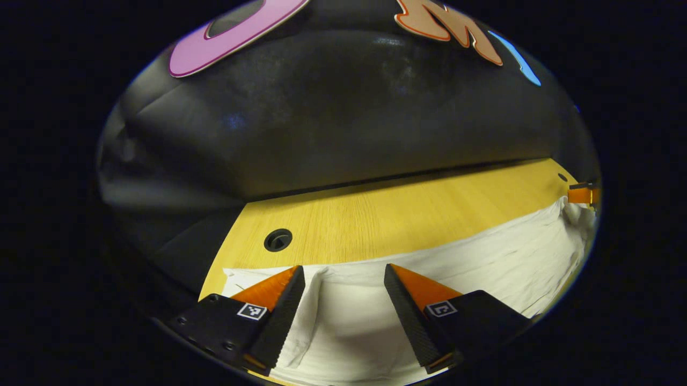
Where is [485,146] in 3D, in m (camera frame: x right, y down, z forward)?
(0.294, -0.116, 0.250)

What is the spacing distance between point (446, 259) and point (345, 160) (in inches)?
8.75

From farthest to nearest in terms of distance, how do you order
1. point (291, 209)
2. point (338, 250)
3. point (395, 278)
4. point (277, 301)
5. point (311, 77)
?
point (291, 209) → point (338, 250) → point (311, 77) → point (395, 278) → point (277, 301)

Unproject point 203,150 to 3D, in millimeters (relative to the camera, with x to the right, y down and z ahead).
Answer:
(-238, -88, 211)

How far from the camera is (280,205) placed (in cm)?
33.3

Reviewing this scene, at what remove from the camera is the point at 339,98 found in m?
0.192

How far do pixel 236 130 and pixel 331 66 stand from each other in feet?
0.548

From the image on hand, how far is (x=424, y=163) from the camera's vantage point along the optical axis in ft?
0.922

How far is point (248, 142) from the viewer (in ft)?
0.730

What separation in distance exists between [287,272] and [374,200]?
0.209m

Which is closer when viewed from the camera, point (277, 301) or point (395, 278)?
point (277, 301)

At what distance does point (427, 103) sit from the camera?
19.9 cm

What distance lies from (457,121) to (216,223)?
55.7cm

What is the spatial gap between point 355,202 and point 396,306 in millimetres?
219

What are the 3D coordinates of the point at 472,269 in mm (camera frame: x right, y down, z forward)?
(161, 105, 150)

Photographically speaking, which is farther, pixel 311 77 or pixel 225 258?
pixel 225 258

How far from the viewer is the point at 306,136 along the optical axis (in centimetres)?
23.1

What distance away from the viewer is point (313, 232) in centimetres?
26.6

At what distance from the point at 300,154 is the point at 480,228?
1.023 feet

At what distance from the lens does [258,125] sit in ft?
0.672

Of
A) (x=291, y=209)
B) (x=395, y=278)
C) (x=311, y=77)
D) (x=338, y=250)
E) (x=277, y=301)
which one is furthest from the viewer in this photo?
(x=291, y=209)

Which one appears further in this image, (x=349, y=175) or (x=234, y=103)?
(x=349, y=175)

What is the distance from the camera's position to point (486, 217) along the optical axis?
0.211m
